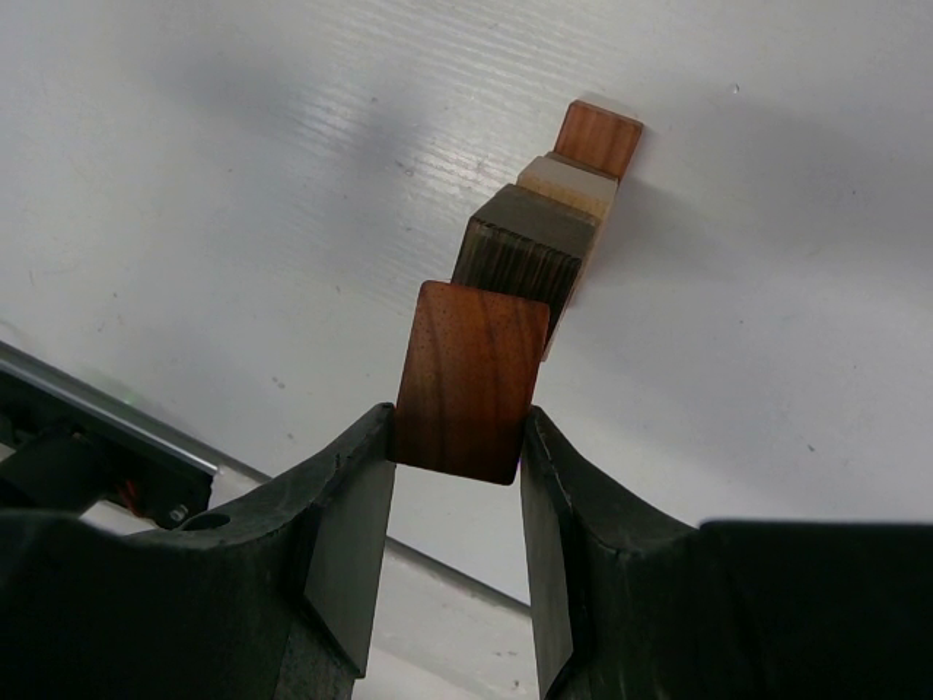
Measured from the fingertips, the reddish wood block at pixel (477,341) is 29 mm away.
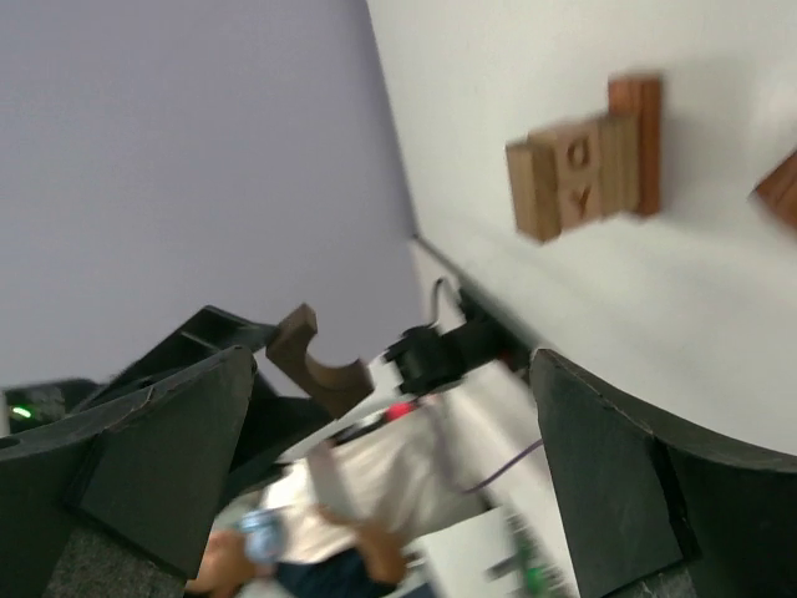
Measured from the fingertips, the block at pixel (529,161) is 177 mm away.
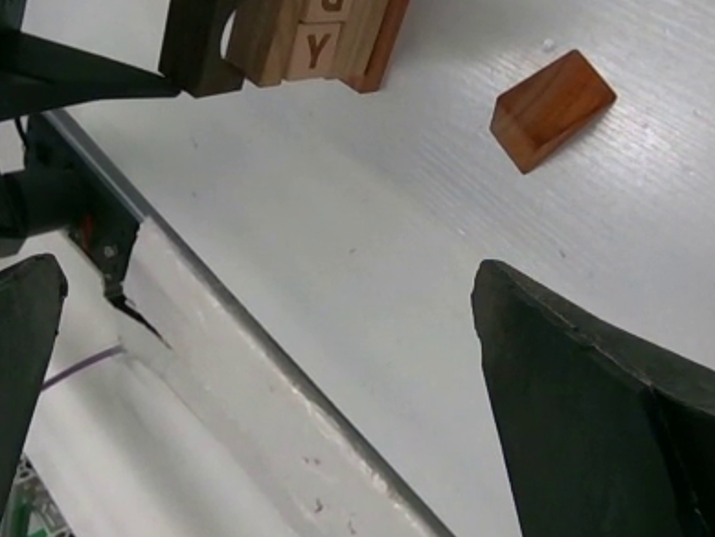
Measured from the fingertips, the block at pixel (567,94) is 218 mm away.
